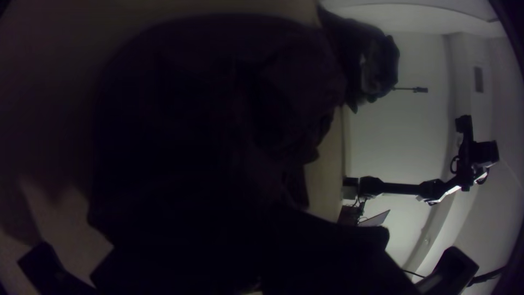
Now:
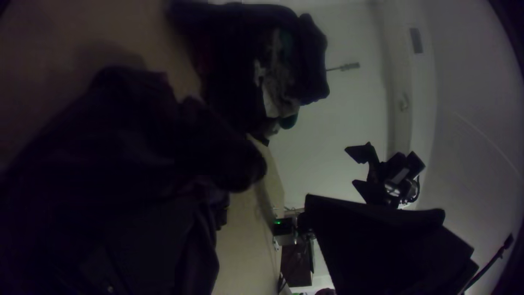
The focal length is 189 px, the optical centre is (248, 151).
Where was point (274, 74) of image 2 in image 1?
[369, 63]
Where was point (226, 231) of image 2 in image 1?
[333, 137]
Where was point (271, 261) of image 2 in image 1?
[339, 200]
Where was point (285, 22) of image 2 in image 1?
[377, 36]
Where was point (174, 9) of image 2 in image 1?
[320, 11]
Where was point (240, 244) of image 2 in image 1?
[335, 155]
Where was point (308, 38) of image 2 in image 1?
[389, 48]
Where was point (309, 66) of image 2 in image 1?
[388, 63]
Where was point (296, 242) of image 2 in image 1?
[357, 197]
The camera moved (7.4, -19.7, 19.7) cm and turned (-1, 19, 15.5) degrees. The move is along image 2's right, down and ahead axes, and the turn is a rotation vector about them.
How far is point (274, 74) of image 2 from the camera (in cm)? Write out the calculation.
Same point in image 1: (369, 63)
Lens distortion: too large to triangulate
Estimated depth ≈ 29.8 cm
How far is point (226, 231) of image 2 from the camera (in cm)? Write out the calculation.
Same point in image 1: (333, 137)
Lens distortion: too large to triangulate
Estimated depth ≈ 26.5 cm
